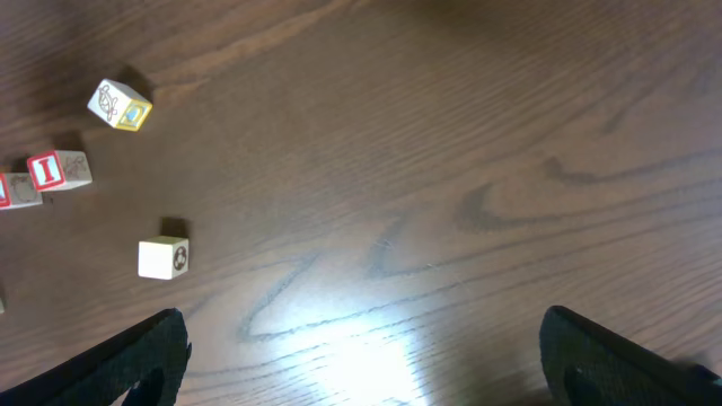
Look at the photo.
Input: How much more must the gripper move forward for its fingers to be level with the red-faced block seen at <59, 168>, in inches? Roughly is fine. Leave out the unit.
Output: 9
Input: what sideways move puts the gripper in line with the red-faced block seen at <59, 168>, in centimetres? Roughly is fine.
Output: 26 left
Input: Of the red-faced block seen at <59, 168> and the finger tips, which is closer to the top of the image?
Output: the red-faced block seen at <59, 168>
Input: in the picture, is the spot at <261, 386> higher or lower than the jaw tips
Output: lower
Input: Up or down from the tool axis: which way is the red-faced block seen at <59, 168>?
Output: down
